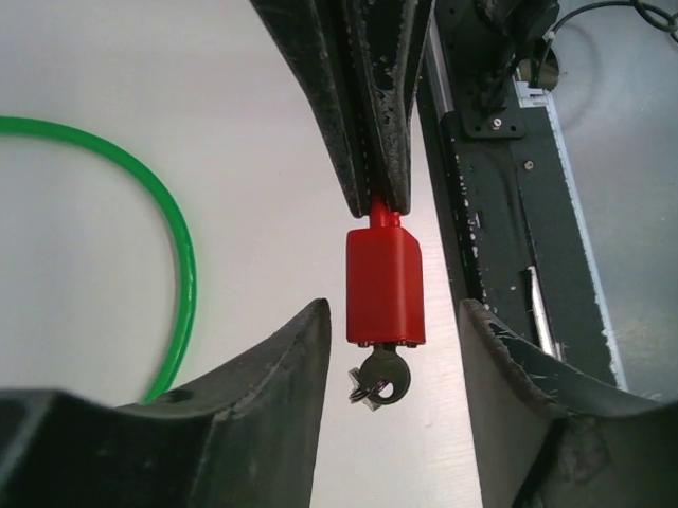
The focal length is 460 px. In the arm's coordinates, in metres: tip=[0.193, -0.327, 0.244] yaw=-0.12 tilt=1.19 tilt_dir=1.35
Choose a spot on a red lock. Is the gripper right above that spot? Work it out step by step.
Red lock: pixel (386, 306)
Spot straight below the gripper: (394, 309)
Gap right in the picture ≈ -0.010 m
Gap up in the picture ≈ -0.004 m
Picture right, in the arm's axes = (cos(yaw), sin(yaw)) = (cos(-0.12), sin(-0.12)) = (0.993, -0.120)
Picture up, in the arm's axes = (-sin(yaw), cos(yaw)) = (0.120, 0.993)
Move = gap right · picture right + gap up · picture up = -0.010 · (0.993, -0.120) + (-0.004) · (0.120, 0.993) = (-0.010, -0.003) m
New position = tip + move = (0.193, -0.327) + (-0.010, -0.003) = (0.183, -0.330) m
Distance to move = √((-0.010)² + (-0.003)²) = 0.010 m
Lined up (within 0.02 m)? 0.010 < 0.02, so yes
